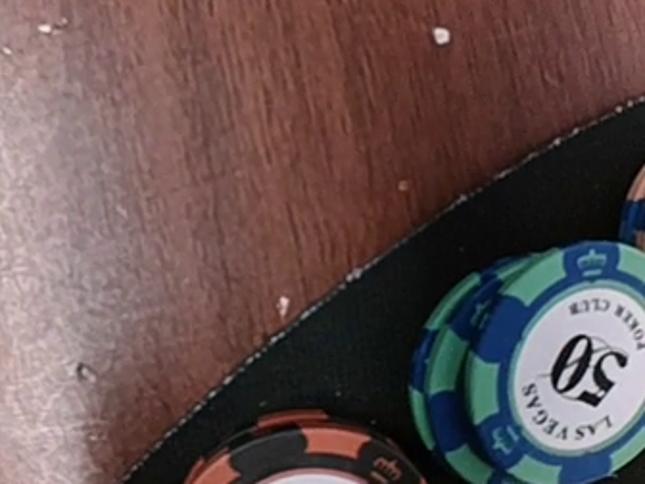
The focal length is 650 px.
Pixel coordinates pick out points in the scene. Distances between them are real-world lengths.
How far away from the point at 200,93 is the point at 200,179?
0.042 feet

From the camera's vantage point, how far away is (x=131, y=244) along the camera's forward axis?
0.093m

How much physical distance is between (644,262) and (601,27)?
0.041m

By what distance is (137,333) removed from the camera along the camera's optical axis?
3.73 inches

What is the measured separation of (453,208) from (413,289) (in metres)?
0.014

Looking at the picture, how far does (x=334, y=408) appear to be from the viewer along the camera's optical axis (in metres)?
0.098

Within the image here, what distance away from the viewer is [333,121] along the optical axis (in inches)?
3.77

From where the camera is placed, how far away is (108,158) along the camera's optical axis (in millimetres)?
91

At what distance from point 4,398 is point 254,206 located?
0.050 metres

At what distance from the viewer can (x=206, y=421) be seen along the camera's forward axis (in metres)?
0.095

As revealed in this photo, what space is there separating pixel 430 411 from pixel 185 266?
42 millimetres

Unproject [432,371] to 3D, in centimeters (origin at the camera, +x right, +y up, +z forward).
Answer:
(1.6, -1.9, 9.3)

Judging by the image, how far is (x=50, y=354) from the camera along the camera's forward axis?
0.093 meters

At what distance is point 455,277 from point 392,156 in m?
0.021

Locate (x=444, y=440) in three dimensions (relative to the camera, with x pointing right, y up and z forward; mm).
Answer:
(18, -30, 94)

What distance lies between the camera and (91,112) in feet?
0.297

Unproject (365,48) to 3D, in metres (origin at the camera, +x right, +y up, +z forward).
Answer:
(0.007, 0.029, 0.095)

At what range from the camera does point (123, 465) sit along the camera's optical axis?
9.7cm
